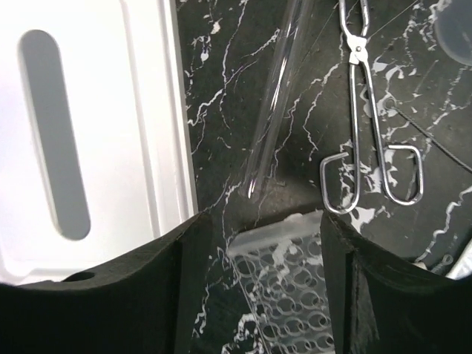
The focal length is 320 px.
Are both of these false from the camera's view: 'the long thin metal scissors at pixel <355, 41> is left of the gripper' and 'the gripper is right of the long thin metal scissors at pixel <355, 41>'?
yes
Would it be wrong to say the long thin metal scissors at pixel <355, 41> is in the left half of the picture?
yes
